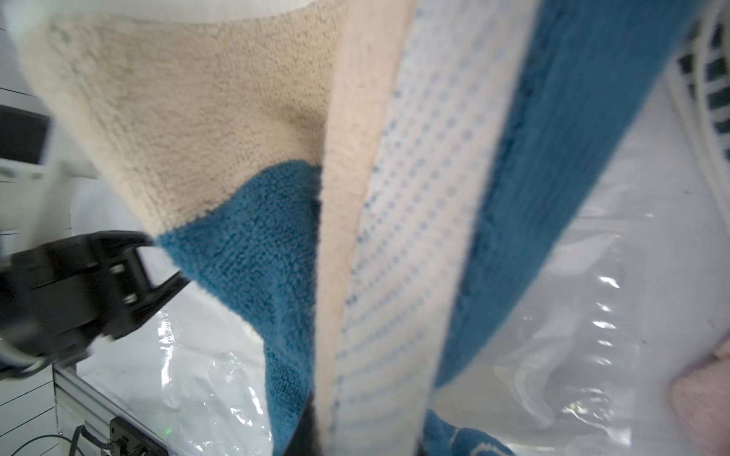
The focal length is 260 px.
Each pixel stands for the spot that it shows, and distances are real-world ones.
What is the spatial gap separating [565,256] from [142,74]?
0.243m

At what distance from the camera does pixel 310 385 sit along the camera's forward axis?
0.062m

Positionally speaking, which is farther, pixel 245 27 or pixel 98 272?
pixel 98 272

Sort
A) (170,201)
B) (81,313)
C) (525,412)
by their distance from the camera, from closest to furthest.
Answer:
(170,201) < (81,313) < (525,412)

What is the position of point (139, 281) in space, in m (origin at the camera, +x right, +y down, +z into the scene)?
(-0.155, 0.035, 0.181)

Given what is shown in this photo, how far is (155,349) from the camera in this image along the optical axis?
36.8cm

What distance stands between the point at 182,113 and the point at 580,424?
0.293 metres

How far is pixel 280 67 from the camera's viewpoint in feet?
0.295

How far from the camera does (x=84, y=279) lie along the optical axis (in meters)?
0.156

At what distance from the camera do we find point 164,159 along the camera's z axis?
0.199ft

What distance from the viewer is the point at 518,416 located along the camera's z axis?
20.4cm

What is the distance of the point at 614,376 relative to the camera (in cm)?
18.0

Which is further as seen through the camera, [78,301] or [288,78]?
[78,301]

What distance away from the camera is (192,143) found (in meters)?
0.066

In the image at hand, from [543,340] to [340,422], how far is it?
0.673ft

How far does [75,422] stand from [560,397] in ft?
2.423

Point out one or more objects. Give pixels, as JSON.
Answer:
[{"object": "towel", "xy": [253, 252]}]

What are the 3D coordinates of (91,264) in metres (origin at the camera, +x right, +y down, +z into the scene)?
(-0.168, 0.021, 0.160)
